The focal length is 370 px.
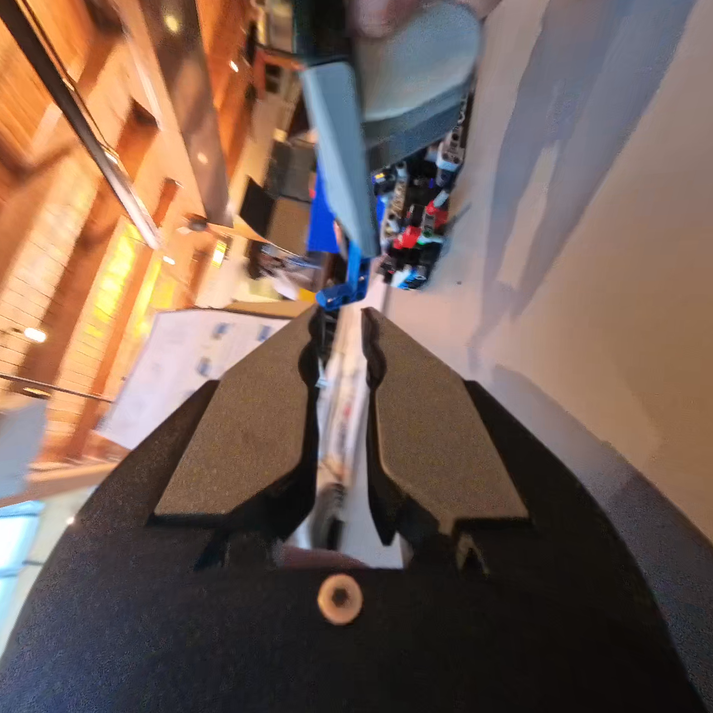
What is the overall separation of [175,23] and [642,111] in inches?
209.28

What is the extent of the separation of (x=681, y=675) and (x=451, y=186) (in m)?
0.265

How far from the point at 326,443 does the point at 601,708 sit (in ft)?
1.844

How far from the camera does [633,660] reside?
5.0 cm

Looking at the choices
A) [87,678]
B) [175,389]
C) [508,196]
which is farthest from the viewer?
[175,389]

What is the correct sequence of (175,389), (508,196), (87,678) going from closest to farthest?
(87,678), (508,196), (175,389)

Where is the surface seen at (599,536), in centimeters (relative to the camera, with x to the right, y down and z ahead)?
(4.0, 3.0, 6.4)

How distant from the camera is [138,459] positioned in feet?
0.239

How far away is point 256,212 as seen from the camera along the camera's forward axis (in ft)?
6.458

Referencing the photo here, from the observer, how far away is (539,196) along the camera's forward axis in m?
0.152

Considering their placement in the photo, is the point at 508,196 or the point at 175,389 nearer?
the point at 508,196

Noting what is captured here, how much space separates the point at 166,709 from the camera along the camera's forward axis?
0.136 ft

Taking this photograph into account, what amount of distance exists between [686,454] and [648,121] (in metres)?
0.093

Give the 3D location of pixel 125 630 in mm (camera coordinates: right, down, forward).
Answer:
(-30, 35, 47)

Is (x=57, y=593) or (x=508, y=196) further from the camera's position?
(x=508, y=196)

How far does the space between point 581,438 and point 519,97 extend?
176 millimetres

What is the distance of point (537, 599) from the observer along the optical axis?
0.055 metres

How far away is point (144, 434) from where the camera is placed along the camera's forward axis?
64.4 centimetres

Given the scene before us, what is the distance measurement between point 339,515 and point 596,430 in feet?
1.012

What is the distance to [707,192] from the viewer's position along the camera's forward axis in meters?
0.087

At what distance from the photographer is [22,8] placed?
234.5 centimetres

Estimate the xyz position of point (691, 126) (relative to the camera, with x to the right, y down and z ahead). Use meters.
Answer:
(0.084, -0.058, 0.093)

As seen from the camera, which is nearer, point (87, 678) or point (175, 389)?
point (87, 678)
